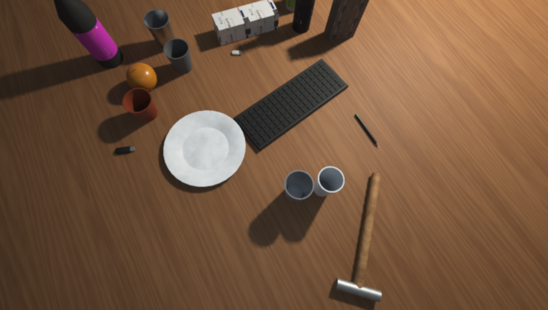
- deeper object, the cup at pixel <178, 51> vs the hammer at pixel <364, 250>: the cup
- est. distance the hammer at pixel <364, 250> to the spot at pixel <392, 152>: 31 centimeters
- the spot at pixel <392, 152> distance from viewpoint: 81 centimeters
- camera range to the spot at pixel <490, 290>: 70 centimeters
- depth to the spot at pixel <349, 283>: 67 centimeters
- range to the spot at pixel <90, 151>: 77 centimeters
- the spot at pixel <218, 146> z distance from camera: 79 centimeters
